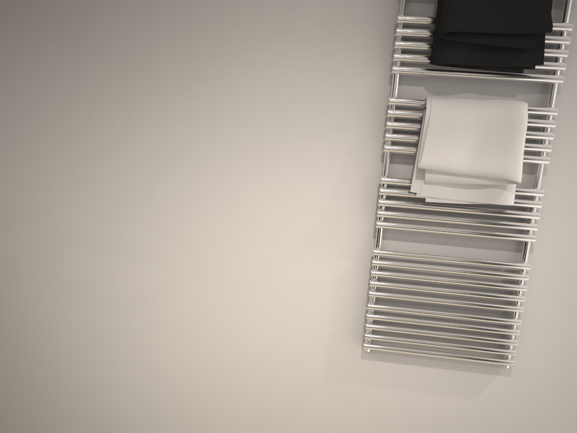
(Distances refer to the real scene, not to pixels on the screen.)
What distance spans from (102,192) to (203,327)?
22.5 inches

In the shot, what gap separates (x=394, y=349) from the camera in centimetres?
161

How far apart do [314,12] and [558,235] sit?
1.00 metres

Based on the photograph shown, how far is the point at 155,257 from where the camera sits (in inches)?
66.6

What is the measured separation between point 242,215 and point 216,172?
6.4 inches

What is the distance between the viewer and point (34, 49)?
5.24 ft

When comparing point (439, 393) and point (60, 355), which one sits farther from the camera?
point (60, 355)

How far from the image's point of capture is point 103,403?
6.02ft

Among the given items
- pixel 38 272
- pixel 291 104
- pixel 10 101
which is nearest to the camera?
pixel 291 104

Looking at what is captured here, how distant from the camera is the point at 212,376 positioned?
1760 millimetres

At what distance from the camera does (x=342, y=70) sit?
58.9 inches

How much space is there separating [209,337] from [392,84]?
3.39 ft

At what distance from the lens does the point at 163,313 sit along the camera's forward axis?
5.68 feet

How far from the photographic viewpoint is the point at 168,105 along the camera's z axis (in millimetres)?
1582

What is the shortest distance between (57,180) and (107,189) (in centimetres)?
18

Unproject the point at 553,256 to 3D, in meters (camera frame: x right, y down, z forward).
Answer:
(0.81, 0.17, 1.53)

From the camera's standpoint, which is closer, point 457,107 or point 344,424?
point 457,107

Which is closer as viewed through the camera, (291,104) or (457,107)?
(457,107)

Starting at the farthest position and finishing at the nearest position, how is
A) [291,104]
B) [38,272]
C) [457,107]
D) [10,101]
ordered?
[38,272], [10,101], [291,104], [457,107]

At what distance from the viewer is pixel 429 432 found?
5.58 feet

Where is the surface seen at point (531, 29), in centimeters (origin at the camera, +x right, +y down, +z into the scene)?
(62, -44, 129)

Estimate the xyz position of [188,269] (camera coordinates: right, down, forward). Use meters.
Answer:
(-0.34, 0.23, 1.69)

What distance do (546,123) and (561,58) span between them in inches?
7.2
